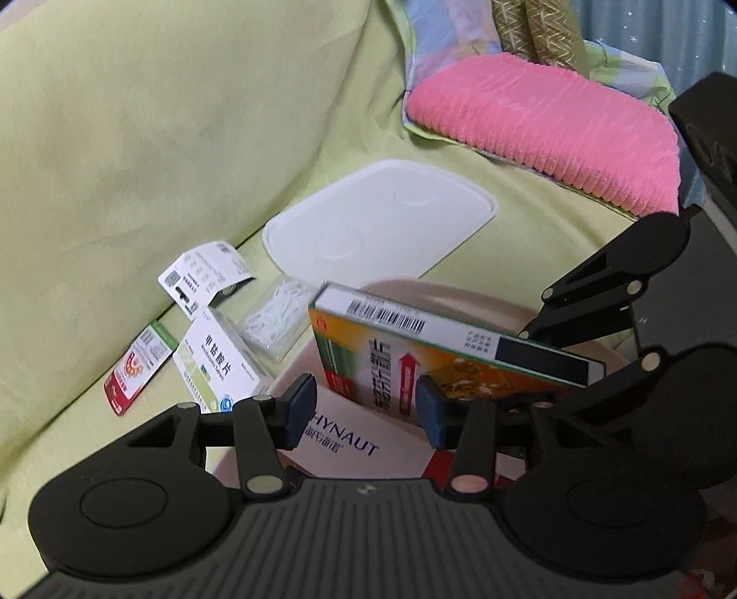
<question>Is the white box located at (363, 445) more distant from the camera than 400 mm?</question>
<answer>No</answer>
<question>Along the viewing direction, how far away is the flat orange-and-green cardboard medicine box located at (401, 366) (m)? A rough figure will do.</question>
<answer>0.16 m.</answer>
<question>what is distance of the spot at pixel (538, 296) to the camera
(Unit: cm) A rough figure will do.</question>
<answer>The spot at pixel (538, 296) sits about 34 cm away.</answer>
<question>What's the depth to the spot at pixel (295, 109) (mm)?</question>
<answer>Looks like 417 mm.</answer>
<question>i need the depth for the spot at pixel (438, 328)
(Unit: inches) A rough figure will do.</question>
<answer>Estimated at 6 in.</answer>
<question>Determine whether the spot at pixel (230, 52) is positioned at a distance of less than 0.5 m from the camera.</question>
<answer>Yes</answer>
